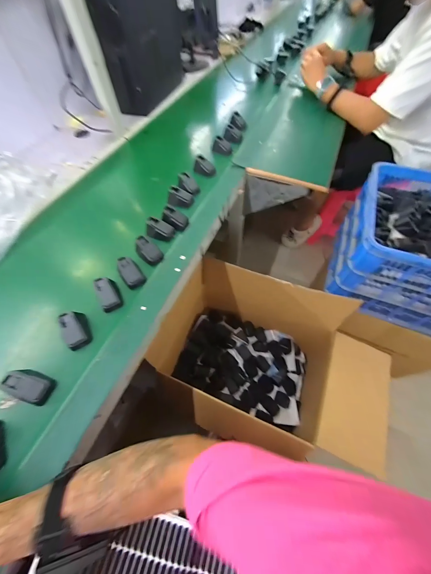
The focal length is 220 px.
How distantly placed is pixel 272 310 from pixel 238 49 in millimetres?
1465

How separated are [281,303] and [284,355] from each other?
0.996 ft

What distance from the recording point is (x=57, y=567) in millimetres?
229

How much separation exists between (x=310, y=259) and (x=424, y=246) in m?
0.75

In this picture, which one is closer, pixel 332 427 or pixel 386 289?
pixel 332 427

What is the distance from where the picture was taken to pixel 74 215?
0.83 m

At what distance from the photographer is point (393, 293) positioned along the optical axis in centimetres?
67.0

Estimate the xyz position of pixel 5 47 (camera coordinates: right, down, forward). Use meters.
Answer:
(-0.614, -0.701, 0.655)

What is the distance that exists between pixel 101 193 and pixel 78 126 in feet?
0.75

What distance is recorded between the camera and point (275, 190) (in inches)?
28.11

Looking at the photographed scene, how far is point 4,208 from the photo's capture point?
0.56 meters

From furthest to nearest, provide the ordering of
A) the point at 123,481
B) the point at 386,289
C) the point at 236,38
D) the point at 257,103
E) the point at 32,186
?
the point at 236,38
the point at 257,103
the point at 386,289
the point at 32,186
the point at 123,481

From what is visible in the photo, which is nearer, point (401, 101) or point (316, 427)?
point (316, 427)

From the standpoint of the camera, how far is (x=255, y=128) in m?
1.10

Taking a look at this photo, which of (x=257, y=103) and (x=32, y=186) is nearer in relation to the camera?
(x=32, y=186)

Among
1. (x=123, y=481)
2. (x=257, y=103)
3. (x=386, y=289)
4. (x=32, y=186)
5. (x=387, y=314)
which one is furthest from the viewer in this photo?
(x=257, y=103)

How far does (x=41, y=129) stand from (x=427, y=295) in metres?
1.38

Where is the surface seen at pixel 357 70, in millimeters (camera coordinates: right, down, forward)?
(653, -995, 1028)

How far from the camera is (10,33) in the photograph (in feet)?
2.11

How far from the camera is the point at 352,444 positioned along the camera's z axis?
56.9 cm

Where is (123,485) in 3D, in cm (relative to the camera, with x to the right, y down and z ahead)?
(-9.6, 20.9, 23.4)

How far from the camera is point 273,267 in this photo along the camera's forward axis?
1334 mm

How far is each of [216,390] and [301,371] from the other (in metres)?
0.36
